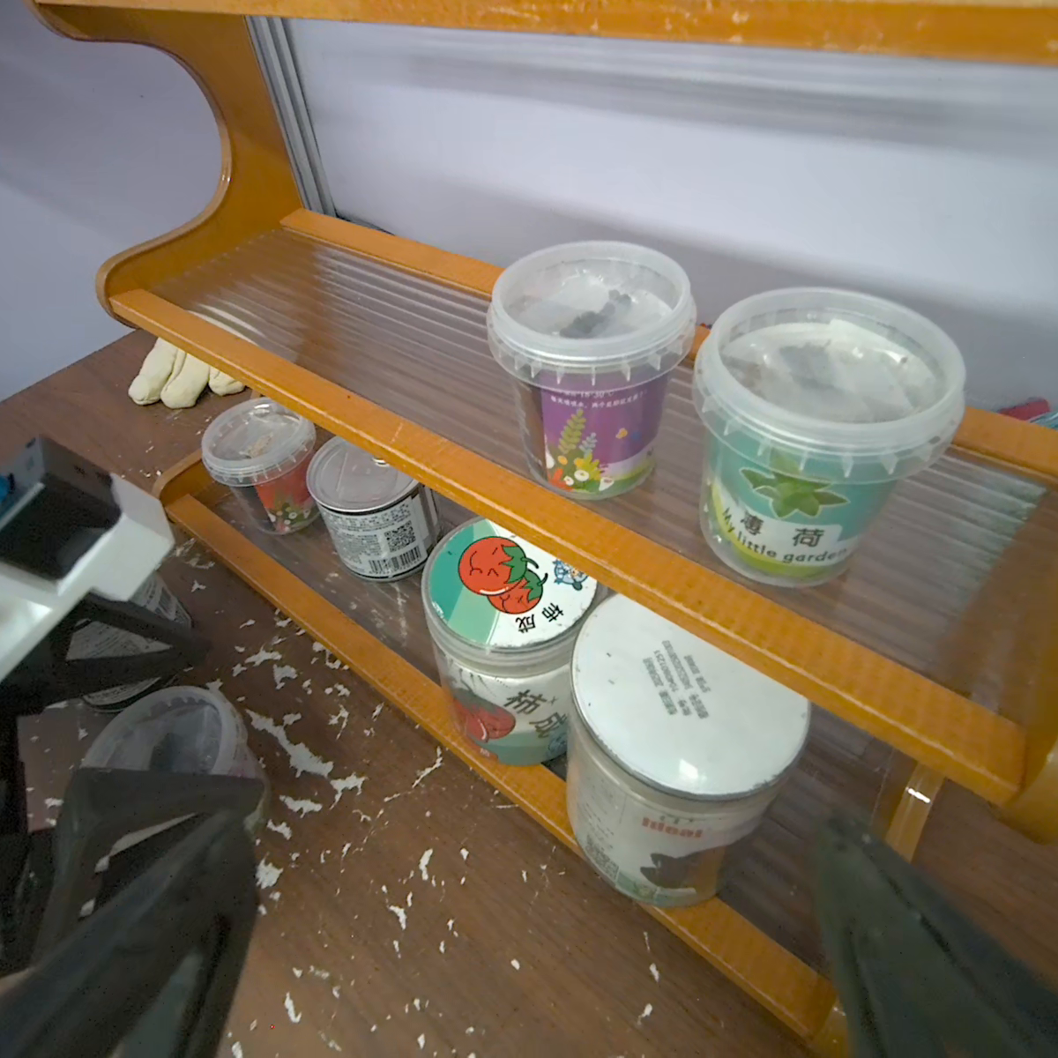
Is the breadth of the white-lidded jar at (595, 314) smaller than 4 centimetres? no
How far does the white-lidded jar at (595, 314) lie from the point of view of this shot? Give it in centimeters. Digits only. 19.6
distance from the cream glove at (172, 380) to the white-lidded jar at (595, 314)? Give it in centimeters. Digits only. 51.8
